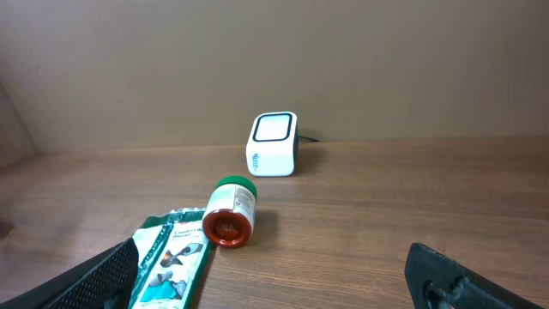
Q: I want to know how far point (392, 155) is from the camera. (Unit: millimeters)
A: Point (392, 155) sits about 522 millimetres away.
Q: Is point (175, 142) or point (38, 140) the nearer one?
A: The nearer one is point (175, 142).
Q: How far does point (121, 154) lie from the point of view of this shot? (Unit: millimeters)
A: Close to 755 millimetres.
Q: Can you estimate how far point (473, 172) is from point (175, 142)? (Unit: millimeters)
A: My estimate is 659 millimetres.
Q: Work out which of point (297, 33) and point (473, 172) is closer to the camera.
A: That's point (473, 172).
Q: How far is point (45, 47) from me, looking through this camera? (Unit: millimeters)
A: It's 713 millimetres away.
